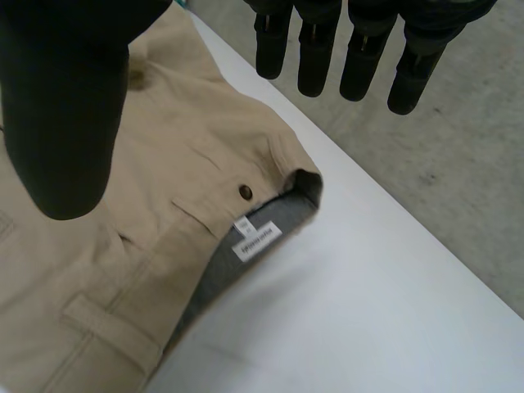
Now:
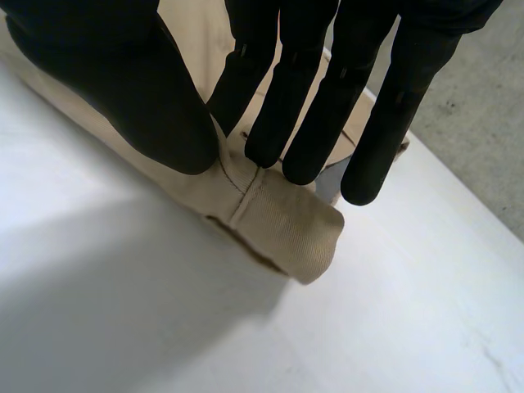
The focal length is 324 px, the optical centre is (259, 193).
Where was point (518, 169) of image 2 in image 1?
[500, 238]
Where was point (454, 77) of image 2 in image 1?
[431, 151]
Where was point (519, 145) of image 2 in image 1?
[498, 215]
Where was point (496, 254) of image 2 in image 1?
[485, 326]
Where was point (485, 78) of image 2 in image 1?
[459, 153]
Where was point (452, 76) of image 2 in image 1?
[429, 150]
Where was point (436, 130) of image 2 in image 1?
[420, 199]
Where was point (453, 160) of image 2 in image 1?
[439, 228]
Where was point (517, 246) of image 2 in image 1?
[508, 314]
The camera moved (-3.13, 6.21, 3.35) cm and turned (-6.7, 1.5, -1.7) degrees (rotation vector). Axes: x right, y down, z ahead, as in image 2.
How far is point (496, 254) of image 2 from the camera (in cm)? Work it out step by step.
Match in image 1: (485, 326)
Lens distortion: small
Without the rotation = (485, 326) rotated by (6.7, -1.5, 1.7) degrees = (461, 288)
Disparity in x = 461 − 496 = -35 px
Pixels from centre = 461 − 259 = 202 px
Depth = (focal length × move right − pixels from centre × move ahead) / disparity = (324 × (-3.13) − 202 × 3.35) / (-35) = (-1014.12 − 676.7) / (-35) = -1690.82 / (-35) = 48.3 cm
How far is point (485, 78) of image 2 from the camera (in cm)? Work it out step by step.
Match in image 1: (459, 153)
Lens distortion: small
Without the rotation = (459, 153) rotated by (6.7, -1.5, 1.7) degrees = (453, 121)
Disparity in y = 121 − 78 = 43 px
Pixels from centre = 121 − 193 = -72 px
Depth = (focal length × move down − pixels from centre × move ahead) / disparity = (324 × 6.21 − (-72) × 3.35) / 43 = (2012.04 − (-241.2)) / 43 = 2253.24 / 43 = 52.4 cm
